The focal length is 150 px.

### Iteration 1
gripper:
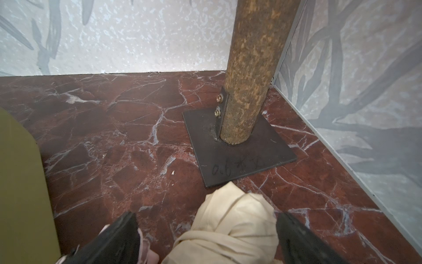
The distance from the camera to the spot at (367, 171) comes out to 250 millimetres.
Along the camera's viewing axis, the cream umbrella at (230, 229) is 105 millimetres out.
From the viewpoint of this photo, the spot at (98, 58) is 374 millimetres away.
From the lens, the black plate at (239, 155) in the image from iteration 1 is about 218 millimetres away.
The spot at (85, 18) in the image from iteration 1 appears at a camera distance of 323 millimetres.

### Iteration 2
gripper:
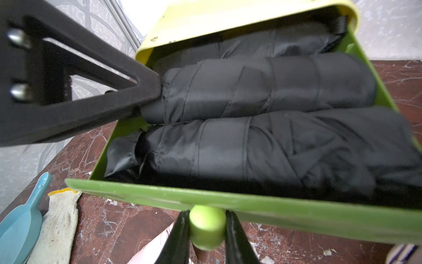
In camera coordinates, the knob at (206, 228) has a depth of 78 millimetres.

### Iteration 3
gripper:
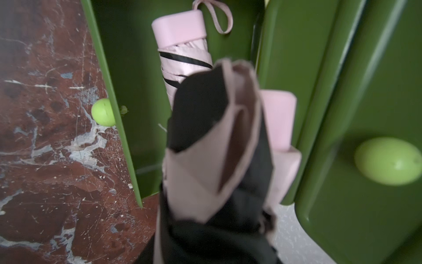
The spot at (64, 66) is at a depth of 137 millimetres.

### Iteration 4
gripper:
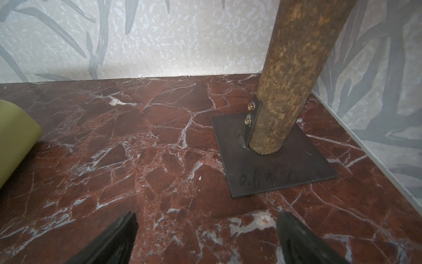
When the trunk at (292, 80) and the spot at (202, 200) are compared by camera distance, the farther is the spot at (202, 200).
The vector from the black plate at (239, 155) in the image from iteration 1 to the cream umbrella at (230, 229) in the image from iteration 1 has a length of 121 millimetres.
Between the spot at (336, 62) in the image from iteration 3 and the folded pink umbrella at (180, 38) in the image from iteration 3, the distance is 128 millimetres.
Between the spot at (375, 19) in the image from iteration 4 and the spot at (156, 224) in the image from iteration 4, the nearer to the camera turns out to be the spot at (156, 224) in the image from iteration 4.
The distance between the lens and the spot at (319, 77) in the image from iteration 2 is 91 millimetres.
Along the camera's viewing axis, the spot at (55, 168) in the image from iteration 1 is 194 millimetres out.
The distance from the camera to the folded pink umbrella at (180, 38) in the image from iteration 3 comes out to 144 millimetres.
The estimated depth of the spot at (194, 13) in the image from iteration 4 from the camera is 342 millimetres.
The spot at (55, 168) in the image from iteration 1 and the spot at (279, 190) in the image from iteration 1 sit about 293 millimetres from each other.
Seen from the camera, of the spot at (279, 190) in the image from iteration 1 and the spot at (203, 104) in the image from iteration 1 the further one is the spot at (203, 104) in the image from iteration 1.
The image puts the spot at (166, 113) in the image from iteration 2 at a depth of 104 millimetres.
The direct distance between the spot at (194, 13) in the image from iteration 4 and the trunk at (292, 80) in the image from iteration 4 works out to 314 millimetres.
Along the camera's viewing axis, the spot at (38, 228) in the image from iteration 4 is 167 millimetres out.
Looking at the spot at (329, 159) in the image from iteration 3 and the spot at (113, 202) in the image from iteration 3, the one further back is the spot at (113, 202) in the image from iteration 3.
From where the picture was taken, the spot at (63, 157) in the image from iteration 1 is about 206 millimetres away.
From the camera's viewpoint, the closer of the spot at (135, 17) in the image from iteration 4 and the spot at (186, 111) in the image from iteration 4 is the spot at (186, 111) in the image from iteration 4.
